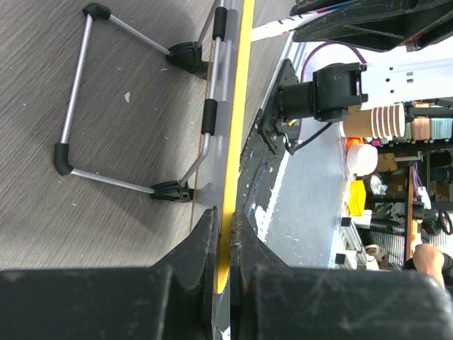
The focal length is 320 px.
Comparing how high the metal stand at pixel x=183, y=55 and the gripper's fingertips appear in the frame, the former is higher.
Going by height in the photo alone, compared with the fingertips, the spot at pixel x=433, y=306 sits lower.
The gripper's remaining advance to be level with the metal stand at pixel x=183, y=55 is 25.2 centimeters.
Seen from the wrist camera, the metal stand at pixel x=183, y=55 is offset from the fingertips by 4.7 centimeters left.
